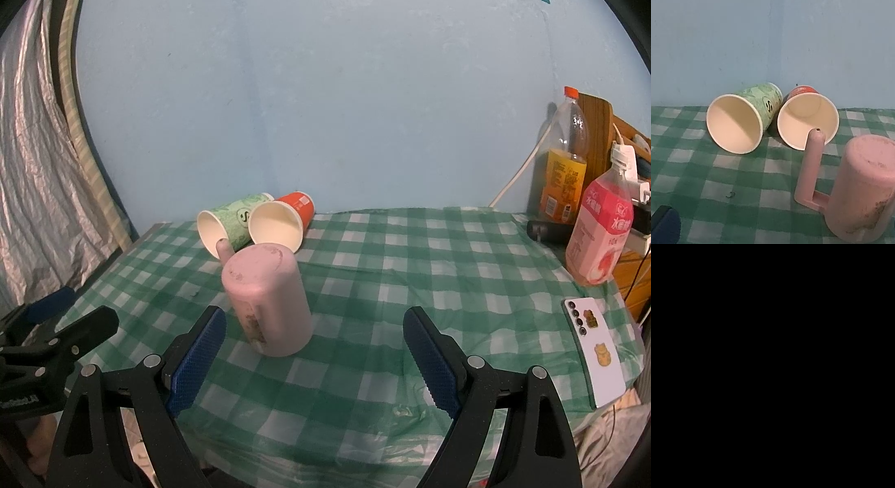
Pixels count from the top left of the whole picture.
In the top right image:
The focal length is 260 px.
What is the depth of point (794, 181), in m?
0.328
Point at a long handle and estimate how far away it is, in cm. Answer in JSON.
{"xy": [812, 170], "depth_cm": 27.0}
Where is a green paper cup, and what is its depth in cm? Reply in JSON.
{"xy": [744, 118], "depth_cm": 39.6}
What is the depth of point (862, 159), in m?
0.218
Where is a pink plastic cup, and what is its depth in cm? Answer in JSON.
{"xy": [866, 189], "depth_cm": 21.5}
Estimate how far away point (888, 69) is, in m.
0.475
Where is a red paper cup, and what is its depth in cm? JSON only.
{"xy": [808, 118], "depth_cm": 42.1}
